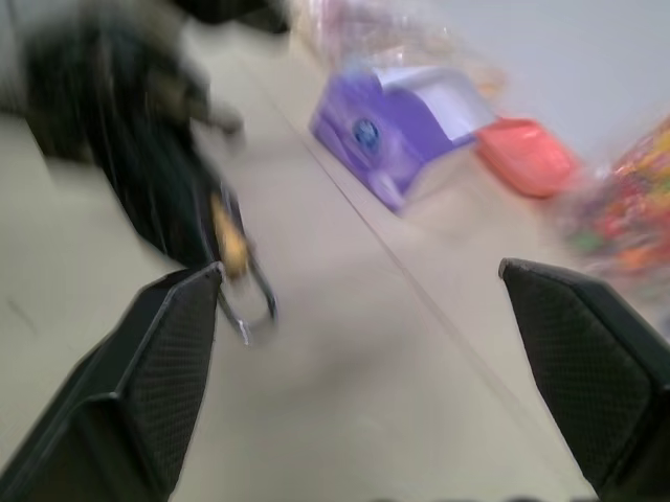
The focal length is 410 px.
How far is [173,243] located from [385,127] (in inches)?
10.25

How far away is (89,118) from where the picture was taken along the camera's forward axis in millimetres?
134

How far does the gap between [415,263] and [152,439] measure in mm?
286

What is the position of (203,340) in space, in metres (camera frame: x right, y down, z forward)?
(-0.027, 0.019, 0.088)

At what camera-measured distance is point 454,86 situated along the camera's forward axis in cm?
37.1

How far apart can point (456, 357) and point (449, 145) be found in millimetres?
175

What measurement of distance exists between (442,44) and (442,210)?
0.30m

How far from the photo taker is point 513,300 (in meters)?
0.10

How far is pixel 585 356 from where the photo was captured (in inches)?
2.77

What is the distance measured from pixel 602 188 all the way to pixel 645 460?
412 mm

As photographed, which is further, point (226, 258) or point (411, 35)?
point (411, 35)

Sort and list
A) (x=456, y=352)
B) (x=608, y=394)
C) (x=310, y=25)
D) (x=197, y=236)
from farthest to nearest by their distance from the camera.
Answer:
(x=310, y=25)
(x=456, y=352)
(x=197, y=236)
(x=608, y=394)

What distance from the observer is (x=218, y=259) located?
12.4cm

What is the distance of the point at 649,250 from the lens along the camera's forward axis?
1.271ft

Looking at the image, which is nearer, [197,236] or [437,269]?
[197,236]

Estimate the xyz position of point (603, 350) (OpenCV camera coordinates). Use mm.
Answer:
(44, 16, 66)

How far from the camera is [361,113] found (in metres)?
0.35

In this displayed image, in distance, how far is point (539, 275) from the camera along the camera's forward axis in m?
0.09

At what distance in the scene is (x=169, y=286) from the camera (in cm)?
7.8

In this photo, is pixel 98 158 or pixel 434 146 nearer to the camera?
pixel 98 158

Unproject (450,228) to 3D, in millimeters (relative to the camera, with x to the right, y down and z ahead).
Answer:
(113, -21, 384)

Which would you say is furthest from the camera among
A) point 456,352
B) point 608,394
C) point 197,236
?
point 456,352

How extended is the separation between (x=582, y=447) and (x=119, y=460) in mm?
77
